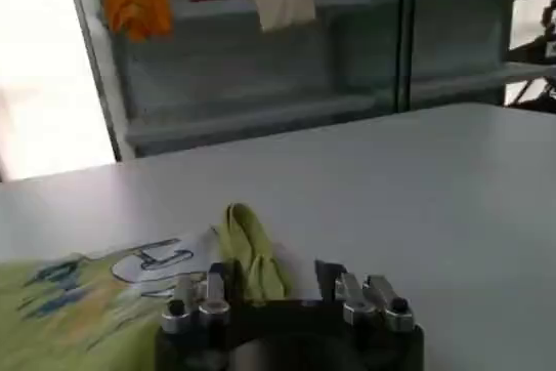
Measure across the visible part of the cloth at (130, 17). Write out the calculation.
Physical span ≈ 18.2 cm
Edges: (105, 17), (170, 17)
Span in pixels = 170 - 105 = 65 px
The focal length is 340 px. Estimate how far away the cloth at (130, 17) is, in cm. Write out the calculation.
Depth = focal length × physical span / span in pixels = 340 × 18.2 / 65 = 95.2 cm
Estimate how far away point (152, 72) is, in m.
1.38
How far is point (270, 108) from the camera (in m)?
1.24
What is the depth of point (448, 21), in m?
1.62
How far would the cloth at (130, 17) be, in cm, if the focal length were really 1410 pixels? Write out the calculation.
Depth = focal length × physical span / span in pixels = 1410 × 18.2 / 65 = 394.8 cm
